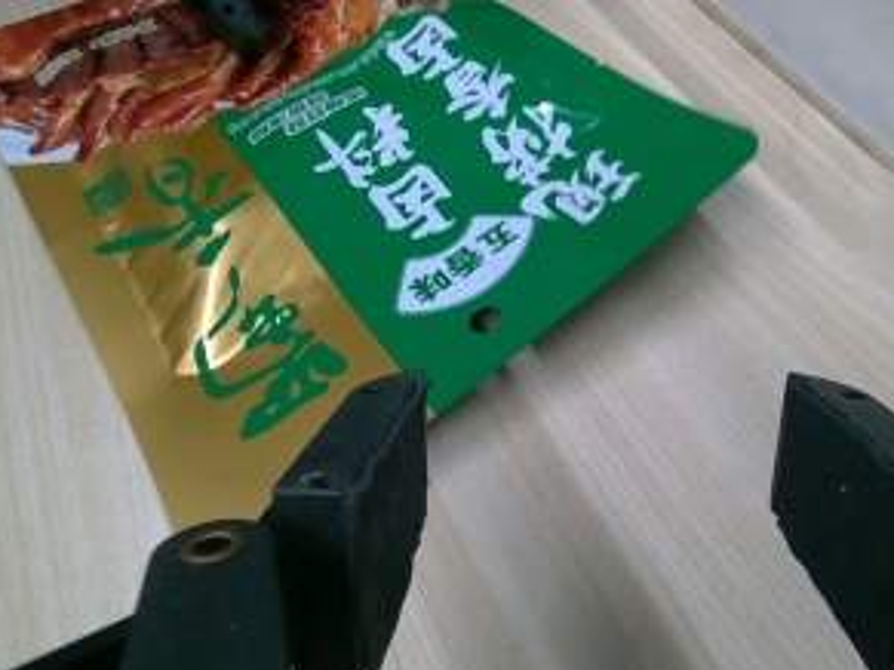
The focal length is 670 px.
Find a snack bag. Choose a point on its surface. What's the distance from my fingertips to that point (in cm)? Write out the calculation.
Where the fingertips would meet: pixel (589, 420), depth ≈ 11.2 cm
Snack bag: pixel (339, 182), depth ≈ 18.8 cm
Ahead = object depth − fingertip depth = 18.8 − 11.2 = 7.6 cm
Right of the fingertips ≈ -6.4 cm
Down from the fingertips ≈ -6.1 cm
Distance = √(ahead² + right² + down²) = √(7.6² + (-6.4)² + (-6.1)²) = 11.7 cm
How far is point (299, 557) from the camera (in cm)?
6.9
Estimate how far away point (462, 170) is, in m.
0.186
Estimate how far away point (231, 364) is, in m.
0.167
